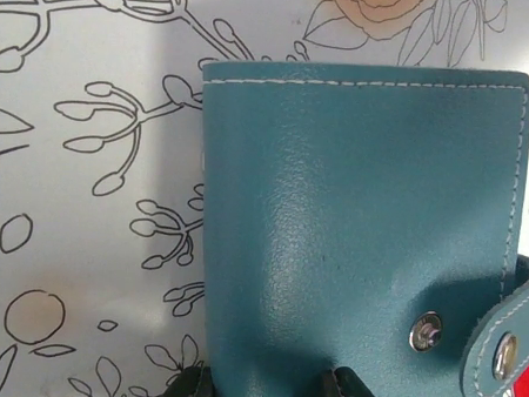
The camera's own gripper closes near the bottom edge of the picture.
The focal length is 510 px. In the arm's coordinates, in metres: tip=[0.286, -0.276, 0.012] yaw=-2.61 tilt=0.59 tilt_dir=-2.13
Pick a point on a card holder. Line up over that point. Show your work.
Card holder: pixel (366, 156)
Going straight down, the gripper lands at: (269, 395)
Error right in the picture ≈ 0.013 m
Error up in the picture ≈ 0.044 m
Picture right, in the arm's axes = (cos(yaw), sin(yaw)) = (cos(-2.61), sin(-2.61)) = (-0.862, -0.507)
Picture up, in the arm's axes = (-sin(yaw), cos(yaw)) = (0.507, -0.862)
Move = error right * picture right + error up * picture up = 0.013 * (-0.862, -0.507) + 0.044 * (0.507, -0.862) = (0.011, -0.045) m
Target = tip + move = (0.286, -0.276) + (0.011, -0.045) = (0.297, -0.321) m
Distance to move = sqrt(0.011^2 + (-0.045)^2) = 0.046 m
Lined up already (within 0.02 m)? 0.046 >= 0.02, so no
